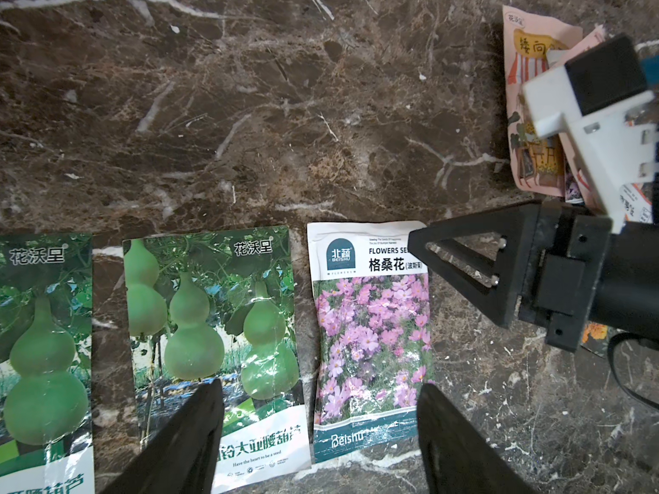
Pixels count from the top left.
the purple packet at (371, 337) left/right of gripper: Right.
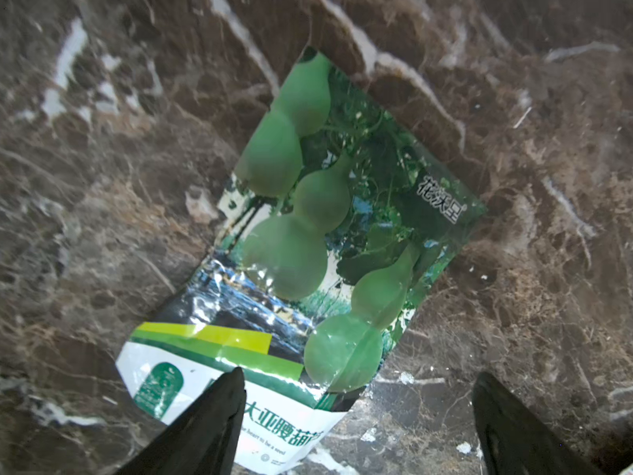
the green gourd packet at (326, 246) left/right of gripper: Left.
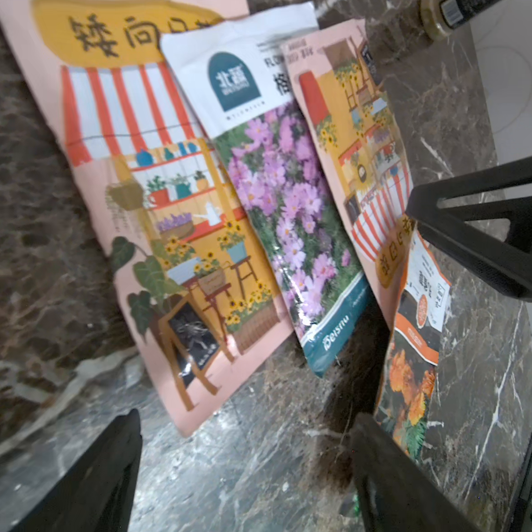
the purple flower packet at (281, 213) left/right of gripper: Right.
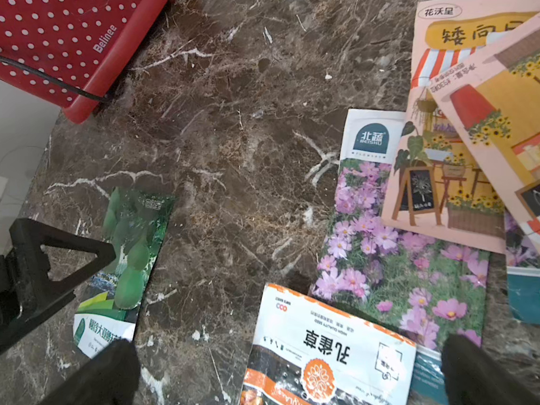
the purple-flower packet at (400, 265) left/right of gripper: Right.
